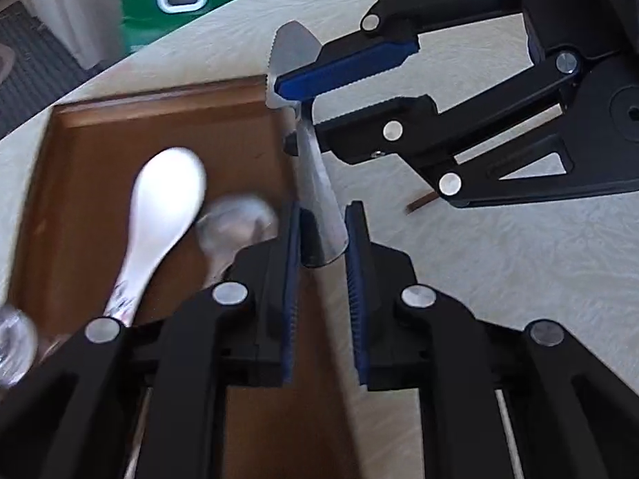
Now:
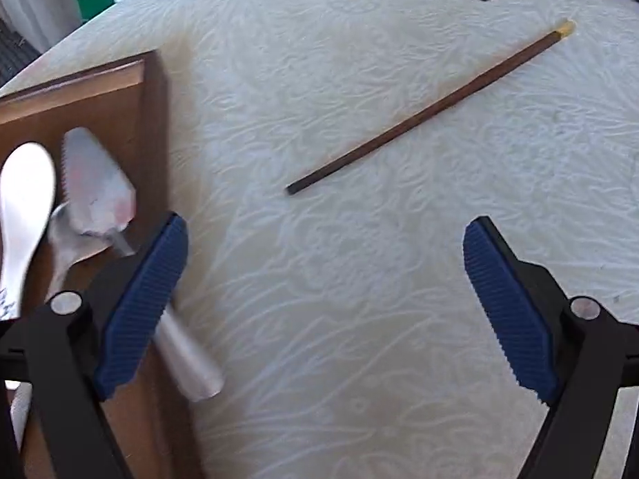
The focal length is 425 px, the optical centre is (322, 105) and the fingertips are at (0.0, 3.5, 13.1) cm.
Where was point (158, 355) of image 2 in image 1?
[321, 343]
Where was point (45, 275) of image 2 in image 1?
[189, 277]
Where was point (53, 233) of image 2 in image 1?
[206, 241]
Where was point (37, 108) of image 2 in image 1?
[141, 112]
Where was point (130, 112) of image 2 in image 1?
[258, 129]
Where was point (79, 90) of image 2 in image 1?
[190, 101]
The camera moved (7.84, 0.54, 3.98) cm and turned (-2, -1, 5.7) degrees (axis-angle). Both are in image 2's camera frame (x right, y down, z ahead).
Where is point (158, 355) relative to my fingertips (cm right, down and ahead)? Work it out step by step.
In image 1: (321, 343)
Lens distortion: too large to triangulate
Depth ~ 13.4 cm
Right of the camera ~ -6.3 cm
Down from the camera ~ 9.7 cm
Offset = (right, down, depth) - fingertips = (-6.3, 9.7, 13.4) - (0.0, 3.5, 13.1) = (-6.3, 6.2, 0.3) cm
Between the fingers? no
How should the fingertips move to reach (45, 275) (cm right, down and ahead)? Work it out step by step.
In image 1: (189, 277)
Lens distortion: too large to triangulate
Depth ~ 17.2 cm
Right of the camera ~ -14.3 cm
Down from the camera ~ 8.8 cm
Offset = (right, down, depth) - fingertips = (-14.3, 8.8, 17.2) - (0.0, 3.5, 13.1) = (-14.3, 5.3, 4.1) cm
Between the fingers? no
